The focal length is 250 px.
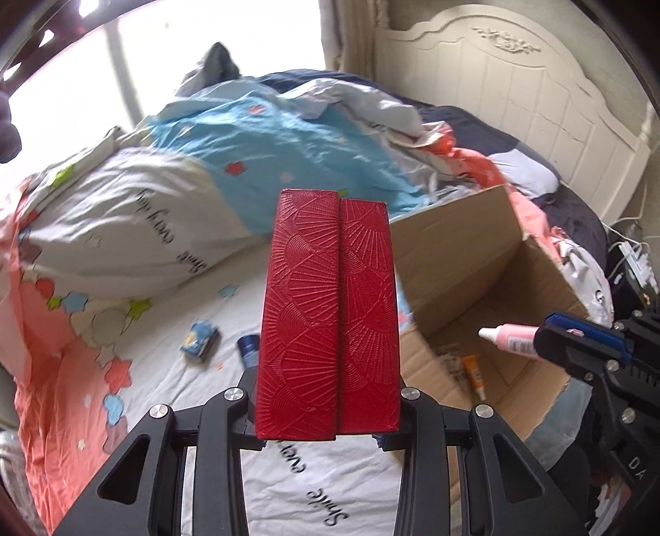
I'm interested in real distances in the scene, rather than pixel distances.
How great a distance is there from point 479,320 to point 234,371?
0.406m

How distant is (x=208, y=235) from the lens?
413mm

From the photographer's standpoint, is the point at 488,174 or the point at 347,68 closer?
the point at 488,174

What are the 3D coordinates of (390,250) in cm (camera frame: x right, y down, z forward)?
(1.9, -0.9, 6.8)

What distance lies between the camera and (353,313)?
0.061 meters

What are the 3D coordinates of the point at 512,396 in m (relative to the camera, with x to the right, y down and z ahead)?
(0.299, 0.179, 0.281)

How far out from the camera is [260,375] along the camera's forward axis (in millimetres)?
54

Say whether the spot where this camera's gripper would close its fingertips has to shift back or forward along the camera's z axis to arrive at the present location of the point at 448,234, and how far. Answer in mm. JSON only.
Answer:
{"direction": "forward", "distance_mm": 104}

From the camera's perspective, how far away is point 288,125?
428 millimetres

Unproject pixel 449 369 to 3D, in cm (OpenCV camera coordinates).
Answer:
(18.4, 12.5, 31.4)

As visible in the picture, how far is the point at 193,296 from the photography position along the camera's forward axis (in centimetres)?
43.9

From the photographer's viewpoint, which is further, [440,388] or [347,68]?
[347,68]

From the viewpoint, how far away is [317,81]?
44.4cm

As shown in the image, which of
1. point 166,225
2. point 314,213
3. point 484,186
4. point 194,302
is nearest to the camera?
point 314,213

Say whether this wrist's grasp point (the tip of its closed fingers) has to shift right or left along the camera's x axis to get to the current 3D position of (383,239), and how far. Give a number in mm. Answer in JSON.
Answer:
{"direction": "right", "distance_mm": 18}

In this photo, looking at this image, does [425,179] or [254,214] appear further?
[425,179]

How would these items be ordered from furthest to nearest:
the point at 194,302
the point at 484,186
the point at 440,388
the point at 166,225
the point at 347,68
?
1. the point at 347,68
2. the point at 484,186
3. the point at 194,302
4. the point at 166,225
5. the point at 440,388

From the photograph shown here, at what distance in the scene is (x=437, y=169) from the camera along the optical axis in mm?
515

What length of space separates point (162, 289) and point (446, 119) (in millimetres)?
1071

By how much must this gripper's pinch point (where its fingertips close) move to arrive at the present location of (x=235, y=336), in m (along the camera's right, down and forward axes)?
(-0.137, 0.053, 0.258)

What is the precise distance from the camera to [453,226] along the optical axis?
0.777ft

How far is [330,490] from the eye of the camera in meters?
0.246

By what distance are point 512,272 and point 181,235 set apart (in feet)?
1.806

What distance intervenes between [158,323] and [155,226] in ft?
0.597

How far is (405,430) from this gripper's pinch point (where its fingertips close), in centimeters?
7.2

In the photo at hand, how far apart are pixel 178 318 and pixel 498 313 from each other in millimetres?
576

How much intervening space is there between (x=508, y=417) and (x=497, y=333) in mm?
295
